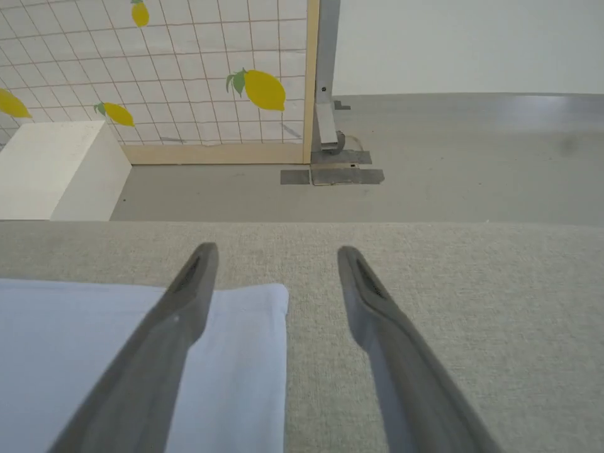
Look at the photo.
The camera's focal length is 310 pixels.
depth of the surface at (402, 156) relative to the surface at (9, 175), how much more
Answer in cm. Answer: 27.1 centimeters.
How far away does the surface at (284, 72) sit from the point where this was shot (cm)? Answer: 60.7 centimeters.
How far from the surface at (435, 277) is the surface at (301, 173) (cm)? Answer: 59.4 centimeters.
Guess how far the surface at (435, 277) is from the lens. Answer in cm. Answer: 22.7 centimeters.
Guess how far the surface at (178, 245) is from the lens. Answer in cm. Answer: 23.5 centimeters.
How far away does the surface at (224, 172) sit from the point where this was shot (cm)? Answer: 79.3 centimeters.
